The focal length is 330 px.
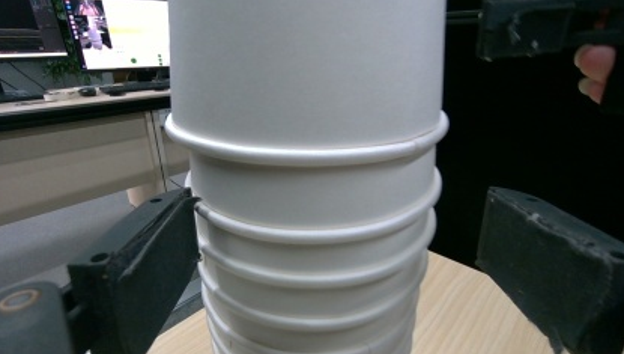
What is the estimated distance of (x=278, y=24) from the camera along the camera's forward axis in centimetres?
7.5

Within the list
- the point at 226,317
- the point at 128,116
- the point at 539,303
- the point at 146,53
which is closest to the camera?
the point at 539,303

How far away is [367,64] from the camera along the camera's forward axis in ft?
0.257

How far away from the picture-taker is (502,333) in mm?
375

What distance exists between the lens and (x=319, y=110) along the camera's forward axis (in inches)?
3.14

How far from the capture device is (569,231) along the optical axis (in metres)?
0.067

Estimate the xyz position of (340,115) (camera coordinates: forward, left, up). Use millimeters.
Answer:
(80, -7, 15)

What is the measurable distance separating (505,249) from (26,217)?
170.3 centimetres

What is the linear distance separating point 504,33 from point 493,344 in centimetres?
35.1

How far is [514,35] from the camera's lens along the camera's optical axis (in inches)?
5.94

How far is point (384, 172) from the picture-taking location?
0.088 m

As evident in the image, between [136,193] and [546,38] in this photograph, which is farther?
[136,193]

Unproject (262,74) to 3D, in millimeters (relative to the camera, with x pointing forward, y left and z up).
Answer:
(79, 12, 25)

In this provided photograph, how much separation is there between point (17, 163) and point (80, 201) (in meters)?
0.266

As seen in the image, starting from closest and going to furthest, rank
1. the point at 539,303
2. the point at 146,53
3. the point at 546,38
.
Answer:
1. the point at 539,303
2. the point at 546,38
3. the point at 146,53

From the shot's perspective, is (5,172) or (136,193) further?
(136,193)

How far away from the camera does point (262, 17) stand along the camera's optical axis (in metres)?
0.075

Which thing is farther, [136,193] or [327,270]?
[136,193]

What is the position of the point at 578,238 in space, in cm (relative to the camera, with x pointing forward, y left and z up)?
(6.4, -5.3, -1.2)

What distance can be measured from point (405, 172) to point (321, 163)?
2.6cm

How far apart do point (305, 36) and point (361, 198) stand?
0.140ft

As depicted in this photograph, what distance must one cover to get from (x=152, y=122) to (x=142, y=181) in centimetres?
29.1

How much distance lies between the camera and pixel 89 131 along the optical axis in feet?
4.411
